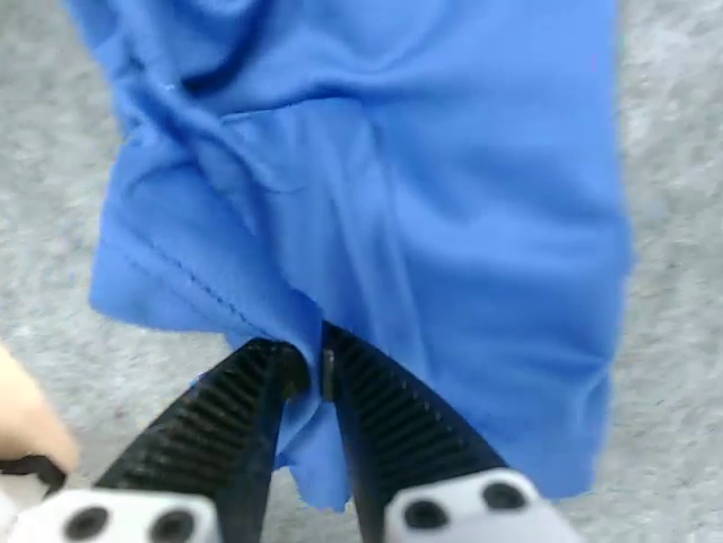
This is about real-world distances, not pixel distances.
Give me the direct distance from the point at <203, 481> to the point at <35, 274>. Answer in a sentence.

From the point at <203, 481> to the point at <35, 274> it is 133 millimetres.

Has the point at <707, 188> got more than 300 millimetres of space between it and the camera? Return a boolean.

False

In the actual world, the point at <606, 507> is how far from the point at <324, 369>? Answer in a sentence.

The straight-line distance between the point at <606, 507> and the point at <324, 369> is 172 millimetres.

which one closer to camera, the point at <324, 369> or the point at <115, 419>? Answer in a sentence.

Weighing the point at <324, 369> against the point at <115, 419> for camera distance, the nearer is the point at <324, 369>.

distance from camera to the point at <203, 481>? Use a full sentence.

The camera's distance to the point at <203, 481> comes out to 82 millimetres.

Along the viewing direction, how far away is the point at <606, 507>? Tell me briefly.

The point at <606, 507> sits 223 millimetres from the camera.

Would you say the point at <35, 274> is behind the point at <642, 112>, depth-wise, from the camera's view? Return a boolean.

True

